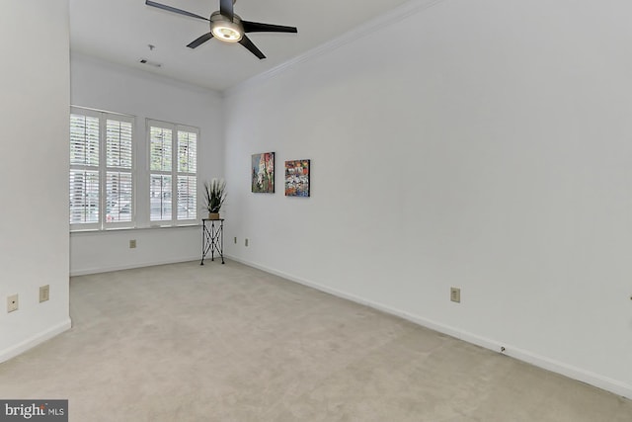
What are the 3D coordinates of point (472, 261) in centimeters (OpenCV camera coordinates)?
(128, 41, 258)

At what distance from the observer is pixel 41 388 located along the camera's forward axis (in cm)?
182

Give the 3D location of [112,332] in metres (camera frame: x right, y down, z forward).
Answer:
(-1.69, 1.01, 2.62)

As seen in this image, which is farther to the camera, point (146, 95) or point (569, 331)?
point (146, 95)

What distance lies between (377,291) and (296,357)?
130 centimetres

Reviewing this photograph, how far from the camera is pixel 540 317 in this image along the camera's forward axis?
223 centimetres

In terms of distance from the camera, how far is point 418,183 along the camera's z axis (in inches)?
115

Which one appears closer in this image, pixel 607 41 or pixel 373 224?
pixel 607 41

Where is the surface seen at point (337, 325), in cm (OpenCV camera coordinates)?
(19, 104, 285)

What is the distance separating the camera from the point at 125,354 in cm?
227

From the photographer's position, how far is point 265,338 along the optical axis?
2570 mm

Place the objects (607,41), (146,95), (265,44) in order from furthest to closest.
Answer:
(146,95)
(265,44)
(607,41)

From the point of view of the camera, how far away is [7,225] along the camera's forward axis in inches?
85.0

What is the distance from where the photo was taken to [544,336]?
2217 millimetres

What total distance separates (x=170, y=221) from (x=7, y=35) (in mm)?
3429

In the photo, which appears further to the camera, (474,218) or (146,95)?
(146,95)

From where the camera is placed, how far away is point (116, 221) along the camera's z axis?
4707 mm

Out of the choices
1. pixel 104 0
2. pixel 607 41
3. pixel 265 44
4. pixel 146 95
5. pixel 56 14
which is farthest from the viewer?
pixel 146 95

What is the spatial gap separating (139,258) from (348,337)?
151 inches

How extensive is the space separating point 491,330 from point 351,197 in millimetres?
1807

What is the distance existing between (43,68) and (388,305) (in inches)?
139

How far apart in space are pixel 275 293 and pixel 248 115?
9.70 feet

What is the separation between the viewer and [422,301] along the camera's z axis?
2.91 meters
